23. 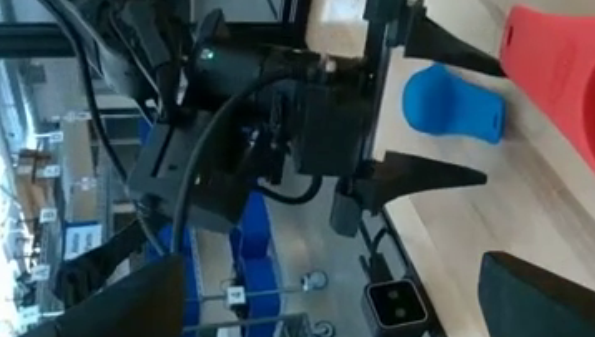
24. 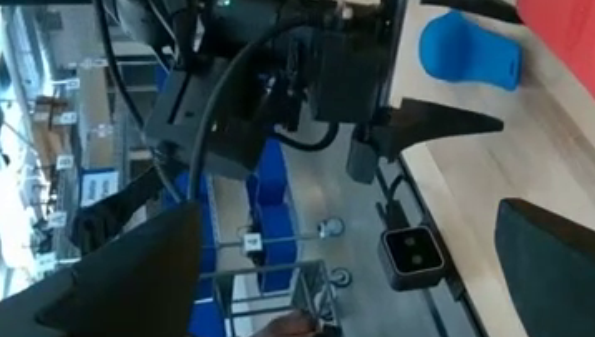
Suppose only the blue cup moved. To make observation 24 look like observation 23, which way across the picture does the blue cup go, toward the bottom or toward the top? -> Toward the bottom
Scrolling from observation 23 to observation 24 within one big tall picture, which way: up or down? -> Down
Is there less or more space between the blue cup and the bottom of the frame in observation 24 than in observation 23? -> More
